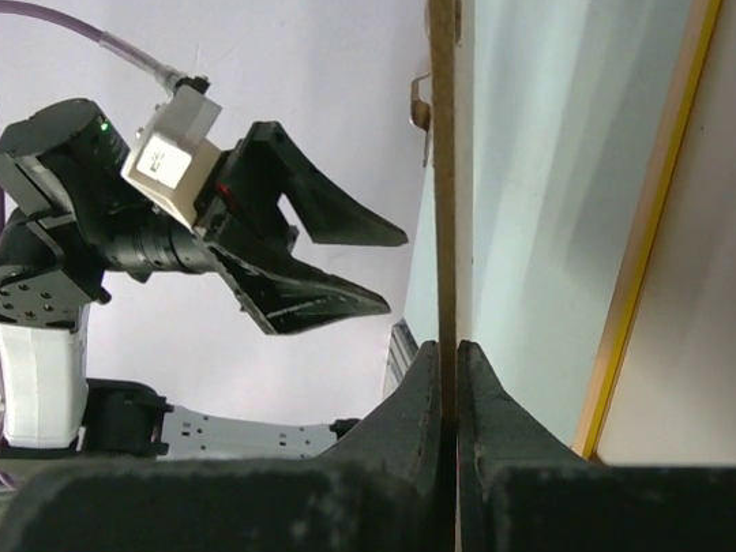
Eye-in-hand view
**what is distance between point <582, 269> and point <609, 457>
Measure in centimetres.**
Around 14.4 cm

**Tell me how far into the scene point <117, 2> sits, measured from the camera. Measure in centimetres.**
Around 79.7 cm

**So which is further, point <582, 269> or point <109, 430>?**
Point <109, 430>

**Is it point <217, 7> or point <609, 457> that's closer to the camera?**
Point <609, 457>

